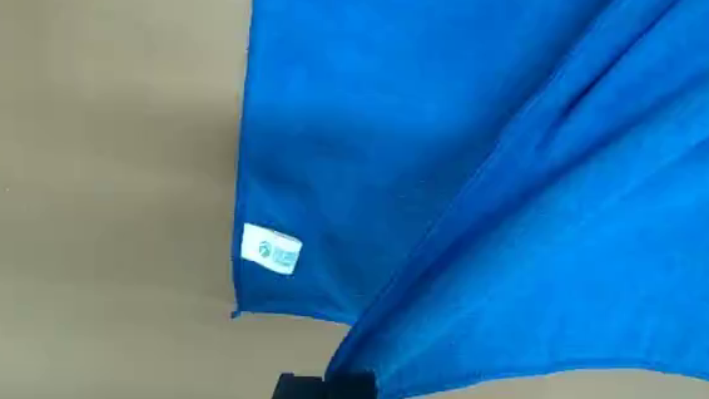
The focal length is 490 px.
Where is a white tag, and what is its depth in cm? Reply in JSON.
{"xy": [269, 250], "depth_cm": 28.2}
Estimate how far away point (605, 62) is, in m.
0.232
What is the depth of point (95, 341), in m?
0.310
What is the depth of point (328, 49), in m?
0.239
